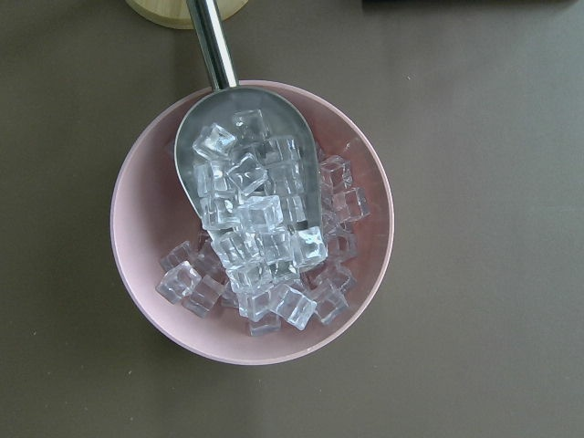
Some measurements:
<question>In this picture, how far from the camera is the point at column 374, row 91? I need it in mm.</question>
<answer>Its depth is about 395 mm.</answer>
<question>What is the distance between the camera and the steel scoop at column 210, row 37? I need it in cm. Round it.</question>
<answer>That's 27 cm.</answer>
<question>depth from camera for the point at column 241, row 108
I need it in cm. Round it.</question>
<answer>Looks like 30 cm.</answer>
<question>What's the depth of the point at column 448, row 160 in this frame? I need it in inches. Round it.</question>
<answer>Depth: 15 in.</answer>
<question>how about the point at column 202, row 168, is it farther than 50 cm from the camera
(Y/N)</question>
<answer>N</answer>
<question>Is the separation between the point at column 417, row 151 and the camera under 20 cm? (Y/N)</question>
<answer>N</answer>
